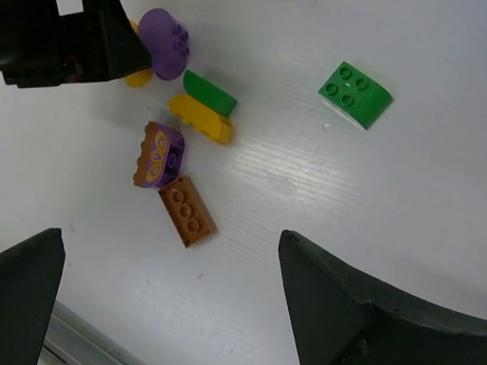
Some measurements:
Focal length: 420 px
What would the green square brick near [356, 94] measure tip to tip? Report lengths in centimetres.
5 centimetres
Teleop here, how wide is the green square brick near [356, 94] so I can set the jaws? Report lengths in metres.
0.03 metres
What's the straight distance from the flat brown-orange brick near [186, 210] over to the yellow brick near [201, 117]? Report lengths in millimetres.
88 millimetres
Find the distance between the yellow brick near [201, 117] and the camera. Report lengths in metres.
0.37 metres
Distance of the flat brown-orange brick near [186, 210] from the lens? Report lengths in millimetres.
397 millimetres
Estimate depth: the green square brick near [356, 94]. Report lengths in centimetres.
33 centimetres
